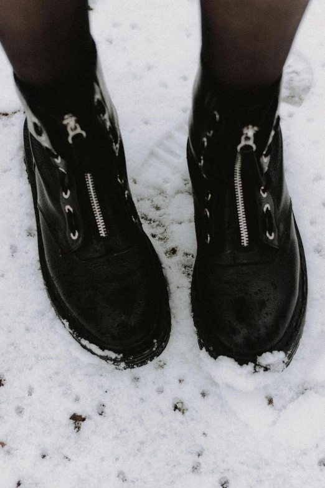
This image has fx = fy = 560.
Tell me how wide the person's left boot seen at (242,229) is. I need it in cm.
8.4 centimetres.

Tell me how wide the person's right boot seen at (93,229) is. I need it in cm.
9.0 centimetres.

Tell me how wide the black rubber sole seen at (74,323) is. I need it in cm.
10.5 centimetres.

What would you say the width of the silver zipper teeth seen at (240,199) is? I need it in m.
0.005 metres.

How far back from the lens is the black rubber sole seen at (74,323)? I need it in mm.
510 millimetres.

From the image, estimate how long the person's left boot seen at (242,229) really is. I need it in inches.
10.1 inches.

